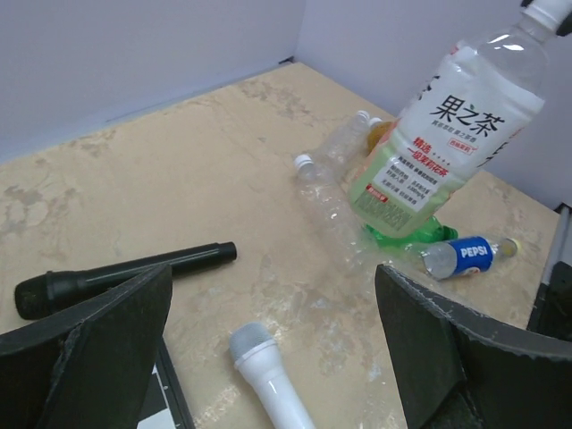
Input: How far forward along the tool axis does the white bottle cap at (545,15) sit relative to the gripper's fingertips in cm?
Output: 18.7 cm.
Input: For alignment with the black microphone at (50,292), is a left correction of the hand required? Write 1 for yes and 0 for no.
Output: 1
Input: If you want to line up with the white bottle cap at (545,15), is it a left or a right move?
Output: Right.
Input: Along the direction of approach, how far does the black microphone at (50,292) lie ahead of the tips in cm?
Output: 9.3 cm.
